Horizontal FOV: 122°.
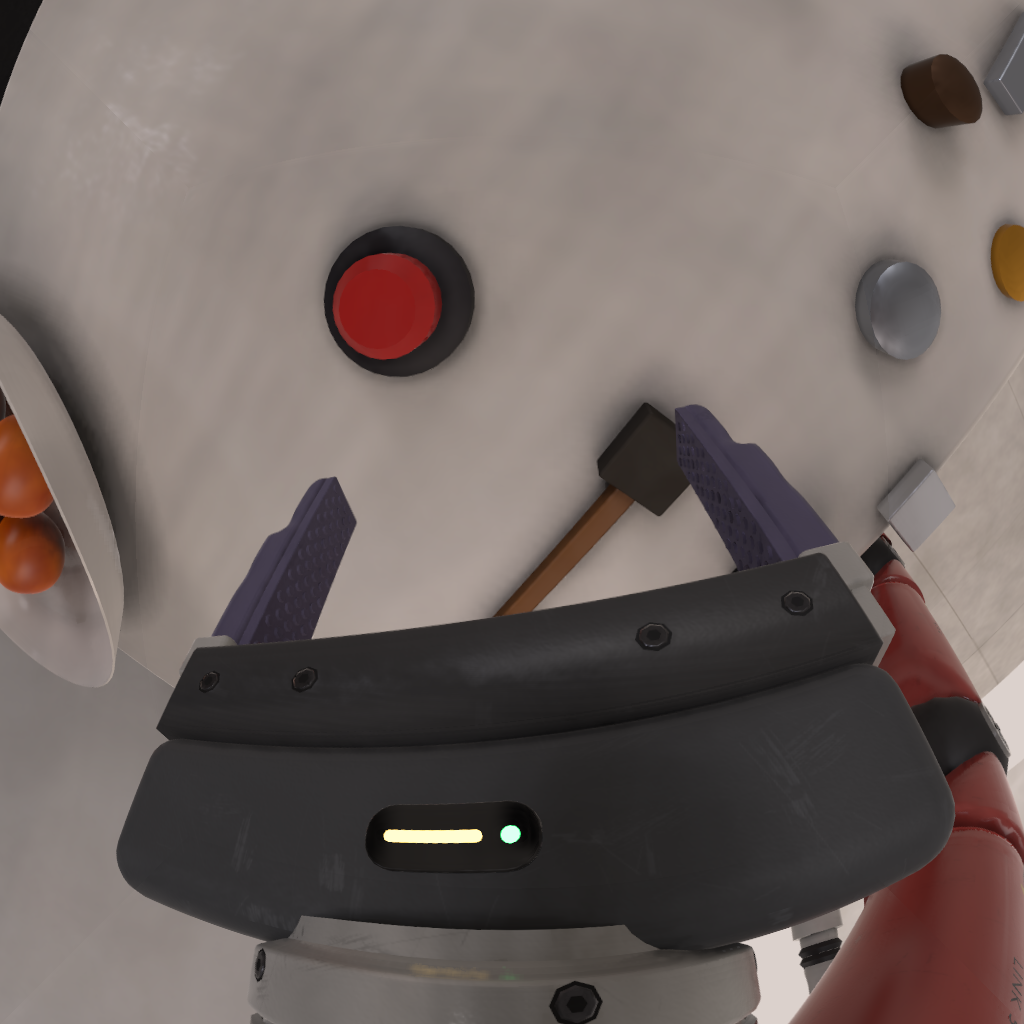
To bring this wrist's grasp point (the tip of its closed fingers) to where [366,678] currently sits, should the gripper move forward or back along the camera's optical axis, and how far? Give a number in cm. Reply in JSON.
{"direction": "back", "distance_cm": 8.9}

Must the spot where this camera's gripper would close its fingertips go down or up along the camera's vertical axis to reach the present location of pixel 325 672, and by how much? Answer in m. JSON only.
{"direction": "down", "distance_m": 0.038}

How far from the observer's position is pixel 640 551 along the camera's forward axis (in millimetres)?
296

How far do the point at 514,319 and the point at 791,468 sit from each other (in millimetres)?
184

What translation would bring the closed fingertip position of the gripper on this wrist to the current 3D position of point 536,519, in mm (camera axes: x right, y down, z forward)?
(17, 19, 139)

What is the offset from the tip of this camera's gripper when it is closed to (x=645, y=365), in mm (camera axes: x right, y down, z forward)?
(72, -62, 84)

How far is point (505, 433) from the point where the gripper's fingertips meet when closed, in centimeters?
11.6

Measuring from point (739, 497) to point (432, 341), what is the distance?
177 mm

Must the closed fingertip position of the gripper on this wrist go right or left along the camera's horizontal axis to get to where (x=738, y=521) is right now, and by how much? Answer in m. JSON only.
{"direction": "right", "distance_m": 0.054}

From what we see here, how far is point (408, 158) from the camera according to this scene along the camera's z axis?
19.0 centimetres

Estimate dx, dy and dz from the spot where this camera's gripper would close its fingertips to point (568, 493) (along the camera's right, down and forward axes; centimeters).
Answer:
(3.5, 0.4, 12.8)

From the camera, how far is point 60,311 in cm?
23.4

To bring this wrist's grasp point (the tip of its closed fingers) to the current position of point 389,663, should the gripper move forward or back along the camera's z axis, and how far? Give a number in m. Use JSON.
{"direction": "back", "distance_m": 0.088}

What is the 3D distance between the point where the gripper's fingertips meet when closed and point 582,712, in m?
0.11

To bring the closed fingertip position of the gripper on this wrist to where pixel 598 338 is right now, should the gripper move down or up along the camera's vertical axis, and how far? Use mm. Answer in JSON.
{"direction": "up", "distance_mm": 74}

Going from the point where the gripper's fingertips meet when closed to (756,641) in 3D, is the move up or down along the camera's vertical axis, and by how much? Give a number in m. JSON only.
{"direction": "down", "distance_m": 0.031}

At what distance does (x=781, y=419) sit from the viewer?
24.1 centimetres

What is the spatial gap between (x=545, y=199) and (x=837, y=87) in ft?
0.59

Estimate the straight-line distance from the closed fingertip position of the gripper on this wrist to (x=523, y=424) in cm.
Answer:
11.4

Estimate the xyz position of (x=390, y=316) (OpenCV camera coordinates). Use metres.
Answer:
(-0.055, -0.089, 0.201)
